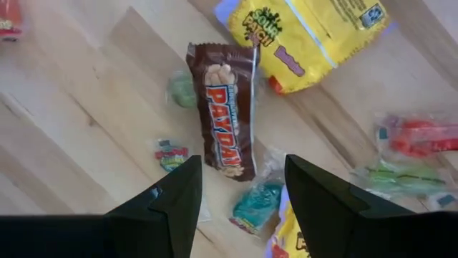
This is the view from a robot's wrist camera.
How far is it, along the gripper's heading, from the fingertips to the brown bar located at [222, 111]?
35mm.
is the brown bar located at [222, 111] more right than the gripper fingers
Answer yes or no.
No.
